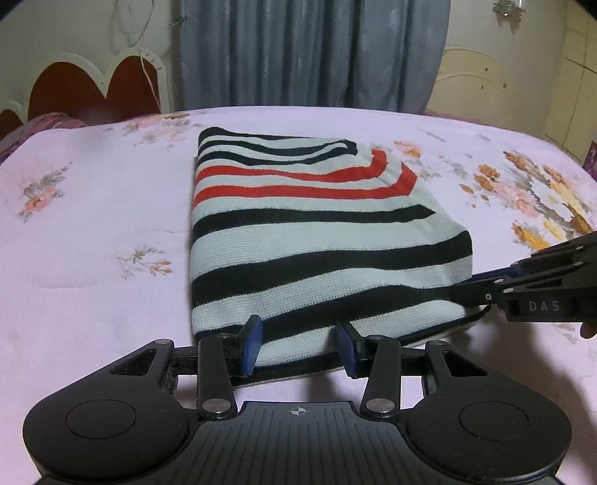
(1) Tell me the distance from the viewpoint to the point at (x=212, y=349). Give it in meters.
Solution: Around 0.091 meters
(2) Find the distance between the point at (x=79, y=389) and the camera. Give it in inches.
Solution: Around 2.1 inches
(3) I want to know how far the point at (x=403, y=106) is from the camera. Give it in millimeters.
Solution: Around 1292 millimeters
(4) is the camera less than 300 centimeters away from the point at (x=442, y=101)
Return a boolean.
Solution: True
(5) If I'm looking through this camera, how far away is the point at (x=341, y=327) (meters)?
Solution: Around 0.129 meters
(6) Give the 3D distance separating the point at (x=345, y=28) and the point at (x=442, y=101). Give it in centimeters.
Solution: Around 92.2 centimeters
